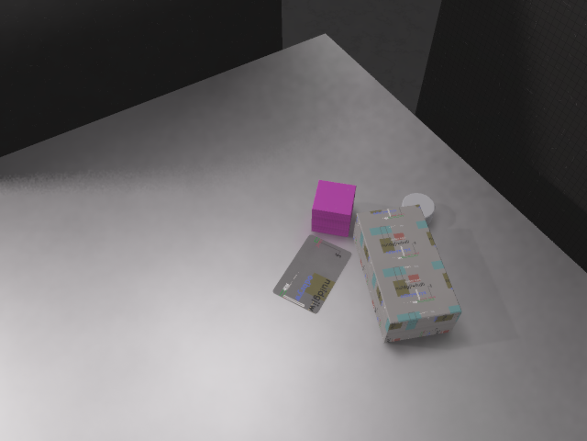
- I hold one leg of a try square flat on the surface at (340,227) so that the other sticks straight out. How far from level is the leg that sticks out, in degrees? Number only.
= 0
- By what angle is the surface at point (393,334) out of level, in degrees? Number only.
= 90
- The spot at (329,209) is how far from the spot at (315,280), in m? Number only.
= 0.079
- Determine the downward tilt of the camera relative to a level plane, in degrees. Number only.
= 54
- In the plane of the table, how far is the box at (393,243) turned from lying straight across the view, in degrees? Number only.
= 80
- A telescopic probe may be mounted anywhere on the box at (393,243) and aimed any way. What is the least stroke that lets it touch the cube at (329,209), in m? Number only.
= 0.005
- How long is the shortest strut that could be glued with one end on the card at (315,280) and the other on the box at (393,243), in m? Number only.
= 0.007
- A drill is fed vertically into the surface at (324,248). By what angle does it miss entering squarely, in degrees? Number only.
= 0
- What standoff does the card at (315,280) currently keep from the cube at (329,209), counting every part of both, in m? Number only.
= 0.005
